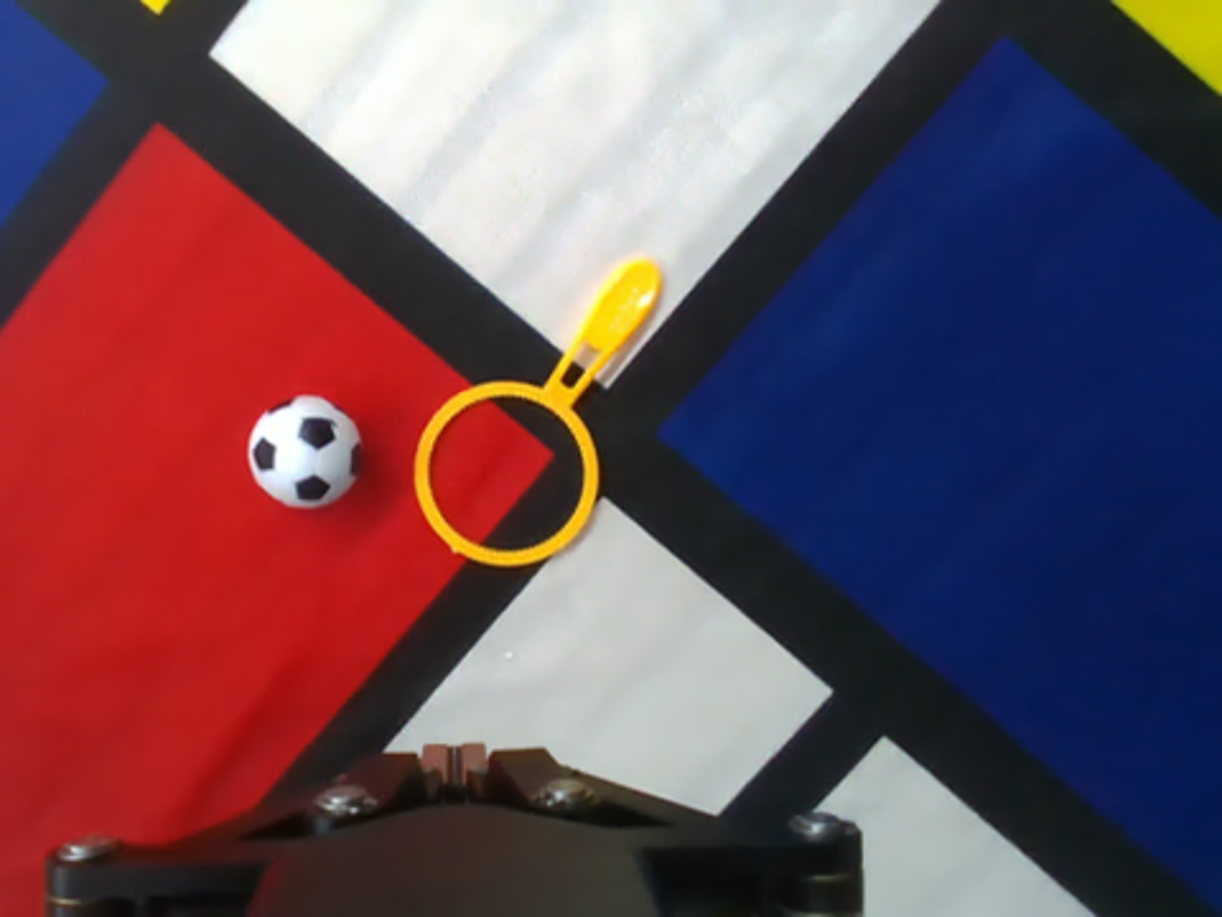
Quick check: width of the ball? about 3.5 centimeters
